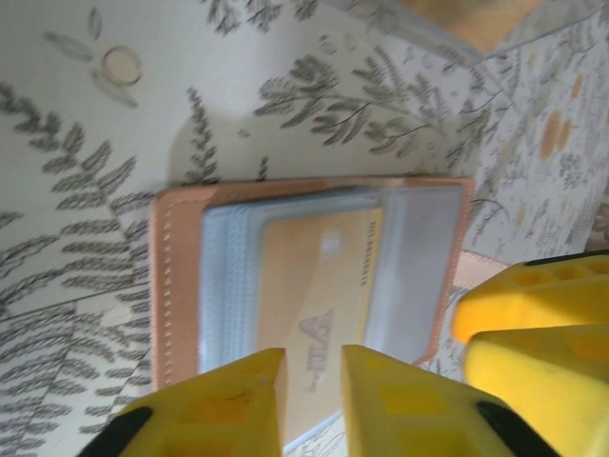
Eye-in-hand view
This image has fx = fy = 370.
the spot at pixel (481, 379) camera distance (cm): 10.4
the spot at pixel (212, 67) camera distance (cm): 9.1
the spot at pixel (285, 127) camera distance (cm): 11.1
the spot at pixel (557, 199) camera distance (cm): 36.4
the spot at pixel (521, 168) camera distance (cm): 26.6
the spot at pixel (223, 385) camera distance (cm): 7.2
